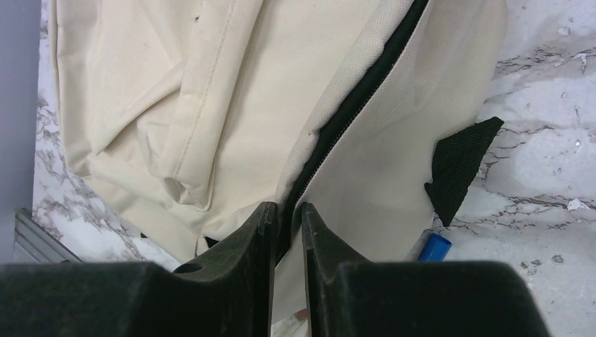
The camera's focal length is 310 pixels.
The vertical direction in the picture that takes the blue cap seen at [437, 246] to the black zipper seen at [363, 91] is up.
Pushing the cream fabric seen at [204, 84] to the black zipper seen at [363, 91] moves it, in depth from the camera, closer
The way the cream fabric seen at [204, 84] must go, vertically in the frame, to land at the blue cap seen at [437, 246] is down.
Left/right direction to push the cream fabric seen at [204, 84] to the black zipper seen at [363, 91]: right.
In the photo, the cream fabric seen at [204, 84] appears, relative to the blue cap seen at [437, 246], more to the left.
